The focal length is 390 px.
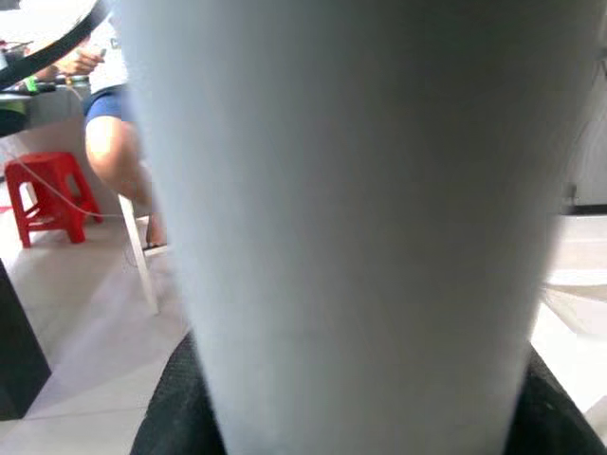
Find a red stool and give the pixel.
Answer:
(47, 194)

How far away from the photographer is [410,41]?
4.0 centimetres

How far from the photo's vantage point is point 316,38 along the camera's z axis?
0.132ft

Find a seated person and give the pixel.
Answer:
(115, 124)

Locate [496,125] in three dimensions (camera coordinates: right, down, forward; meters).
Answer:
(0.021, -0.011, 0.042)

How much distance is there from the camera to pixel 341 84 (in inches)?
1.64

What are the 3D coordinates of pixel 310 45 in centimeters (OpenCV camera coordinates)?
(0.1, -1.9, 4.1)

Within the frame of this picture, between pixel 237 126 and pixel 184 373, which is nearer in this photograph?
pixel 237 126

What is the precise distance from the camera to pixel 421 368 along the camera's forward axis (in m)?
0.055

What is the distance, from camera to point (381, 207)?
46 millimetres

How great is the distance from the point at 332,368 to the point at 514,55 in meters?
0.045

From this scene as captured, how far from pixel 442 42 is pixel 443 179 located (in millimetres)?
15

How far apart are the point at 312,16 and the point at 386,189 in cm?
2.0

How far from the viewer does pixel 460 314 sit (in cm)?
5.1

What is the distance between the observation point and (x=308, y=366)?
56 mm

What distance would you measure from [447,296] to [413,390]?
0.017 m

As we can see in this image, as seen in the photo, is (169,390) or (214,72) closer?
(214,72)

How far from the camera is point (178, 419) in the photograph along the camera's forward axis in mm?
61
